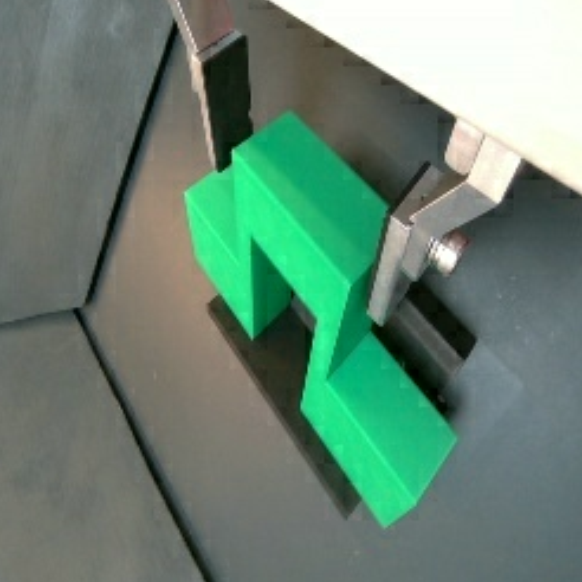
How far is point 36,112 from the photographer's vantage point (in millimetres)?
289

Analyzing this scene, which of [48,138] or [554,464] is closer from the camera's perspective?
[554,464]

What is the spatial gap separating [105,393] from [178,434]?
90 millimetres

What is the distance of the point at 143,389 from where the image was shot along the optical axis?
32.3cm

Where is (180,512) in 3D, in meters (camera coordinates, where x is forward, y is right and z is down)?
(0.302, -0.092, 0.138)

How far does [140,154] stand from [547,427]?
31.3cm

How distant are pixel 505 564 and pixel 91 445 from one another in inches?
12.24

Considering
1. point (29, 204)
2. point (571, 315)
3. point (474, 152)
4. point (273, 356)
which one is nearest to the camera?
point (474, 152)

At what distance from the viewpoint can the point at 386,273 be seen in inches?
4.53

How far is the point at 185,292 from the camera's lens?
289 mm

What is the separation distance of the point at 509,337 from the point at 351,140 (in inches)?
4.41

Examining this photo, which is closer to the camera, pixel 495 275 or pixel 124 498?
pixel 495 275

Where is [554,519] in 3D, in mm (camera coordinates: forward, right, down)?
(168, 118, 77)

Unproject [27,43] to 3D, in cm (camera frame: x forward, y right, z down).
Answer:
(27.2, -20.0, -14.1)

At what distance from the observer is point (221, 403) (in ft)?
0.90

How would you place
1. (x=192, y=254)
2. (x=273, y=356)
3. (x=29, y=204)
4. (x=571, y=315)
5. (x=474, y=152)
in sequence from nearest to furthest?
(x=474, y=152) → (x=571, y=315) → (x=273, y=356) → (x=192, y=254) → (x=29, y=204)

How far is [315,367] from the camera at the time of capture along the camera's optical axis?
161mm

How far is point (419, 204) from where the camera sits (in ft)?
0.34

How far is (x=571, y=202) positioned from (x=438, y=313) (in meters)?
0.07

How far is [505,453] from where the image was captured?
17.7cm

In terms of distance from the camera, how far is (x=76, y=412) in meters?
0.33

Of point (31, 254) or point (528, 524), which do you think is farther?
point (31, 254)

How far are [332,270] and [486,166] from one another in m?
0.05
